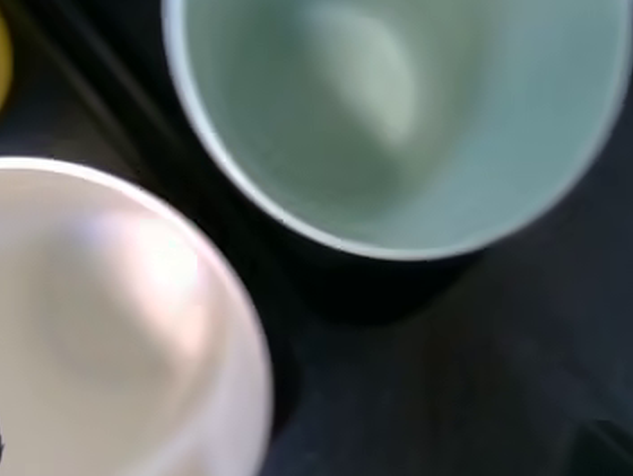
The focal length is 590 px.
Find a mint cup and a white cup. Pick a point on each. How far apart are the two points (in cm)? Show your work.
Mint cup: pixel (400, 36), depth: about 16.3 cm
White cup: pixel (122, 343), depth: about 16.8 cm
Offset across the image: about 11.7 cm
Depth offset = 16.8 - 16.3 = 0.5 cm
Distance = sqrt(offset across the image^2 + depth offset^2) = sqrt(11.7^2 + 0.5^2) = 11.7 cm
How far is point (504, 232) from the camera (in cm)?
9.2
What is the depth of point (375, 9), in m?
0.16
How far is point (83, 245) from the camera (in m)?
0.16
